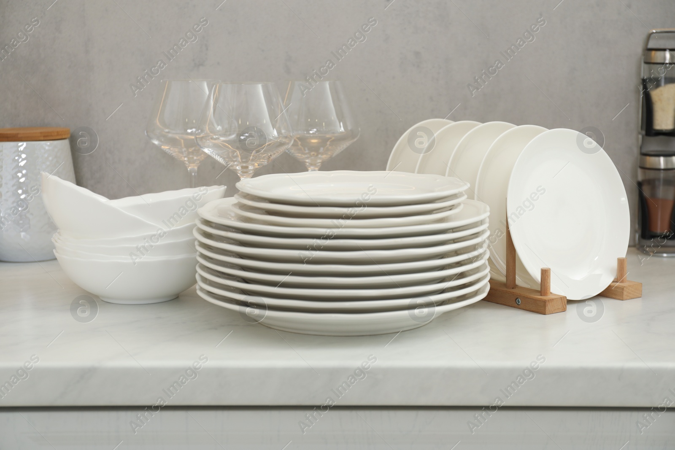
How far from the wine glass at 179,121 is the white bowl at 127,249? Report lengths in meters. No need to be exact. 0.26
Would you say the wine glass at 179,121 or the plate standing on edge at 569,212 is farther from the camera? wine glass
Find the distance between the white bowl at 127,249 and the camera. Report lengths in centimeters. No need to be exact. 85
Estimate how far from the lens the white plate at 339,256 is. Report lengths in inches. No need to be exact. 29
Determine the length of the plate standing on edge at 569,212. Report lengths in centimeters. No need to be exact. 17
